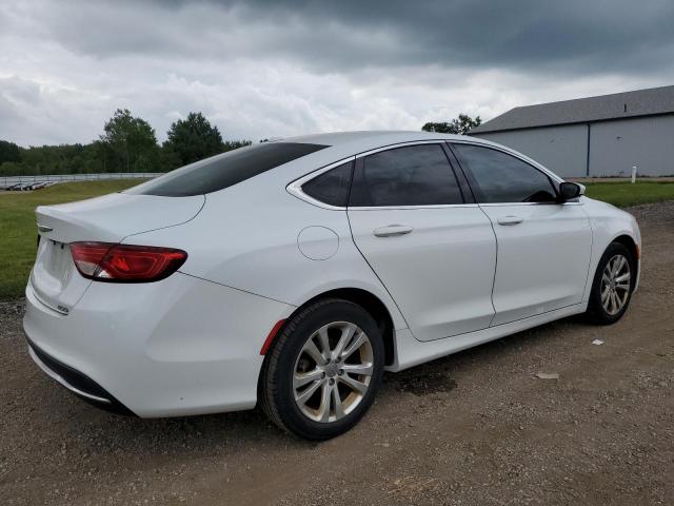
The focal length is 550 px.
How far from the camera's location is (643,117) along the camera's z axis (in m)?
45.7

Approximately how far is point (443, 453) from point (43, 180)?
75.7 meters

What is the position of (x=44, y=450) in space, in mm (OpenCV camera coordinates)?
(-1520, 1027, 2875)

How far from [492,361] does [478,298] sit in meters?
0.74

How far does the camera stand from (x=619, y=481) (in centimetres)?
253

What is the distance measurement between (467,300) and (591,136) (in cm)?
5155

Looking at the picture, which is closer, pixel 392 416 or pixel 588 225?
pixel 392 416

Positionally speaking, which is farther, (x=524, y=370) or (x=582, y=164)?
(x=582, y=164)

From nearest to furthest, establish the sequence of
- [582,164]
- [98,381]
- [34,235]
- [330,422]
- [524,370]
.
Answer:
[98,381], [330,422], [524,370], [34,235], [582,164]

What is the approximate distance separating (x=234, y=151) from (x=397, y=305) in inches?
61.6

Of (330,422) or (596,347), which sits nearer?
(330,422)

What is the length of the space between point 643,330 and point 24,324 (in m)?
4.56

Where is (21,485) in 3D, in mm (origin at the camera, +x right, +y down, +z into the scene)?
(-1471, 1083, 2578)

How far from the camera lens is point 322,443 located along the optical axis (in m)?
2.91

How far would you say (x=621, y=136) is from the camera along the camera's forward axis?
1841 inches

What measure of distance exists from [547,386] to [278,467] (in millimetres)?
1865

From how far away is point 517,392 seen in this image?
3.48 m

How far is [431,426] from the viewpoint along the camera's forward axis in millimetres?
3070

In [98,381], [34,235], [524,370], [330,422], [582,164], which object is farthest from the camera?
[582,164]

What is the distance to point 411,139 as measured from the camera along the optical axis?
3.49 m

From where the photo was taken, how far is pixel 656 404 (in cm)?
327

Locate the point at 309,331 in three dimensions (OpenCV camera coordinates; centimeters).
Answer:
(-14, 39, 273)

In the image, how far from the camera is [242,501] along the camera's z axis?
2451 mm
